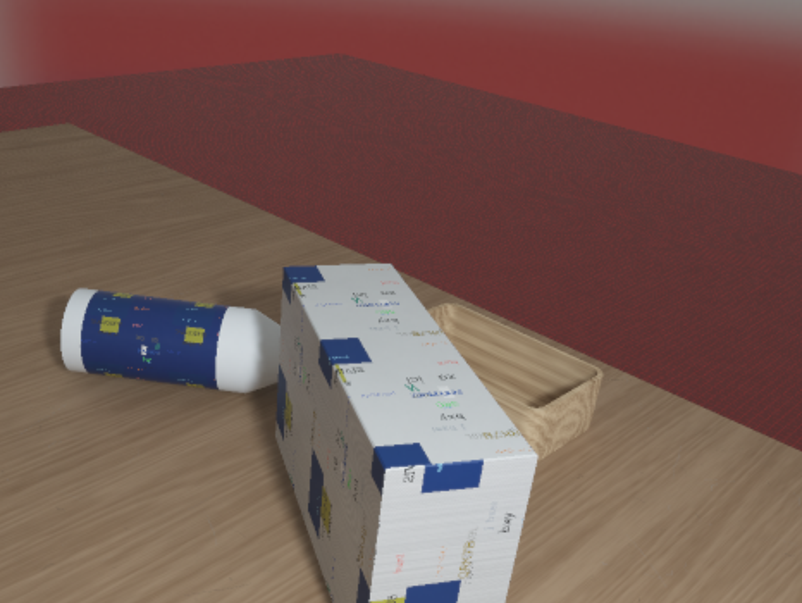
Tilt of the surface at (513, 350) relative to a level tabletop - 90 degrees
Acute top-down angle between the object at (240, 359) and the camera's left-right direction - 3 degrees
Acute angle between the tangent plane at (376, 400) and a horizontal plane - 0 degrees
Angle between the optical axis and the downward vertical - 65 degrees
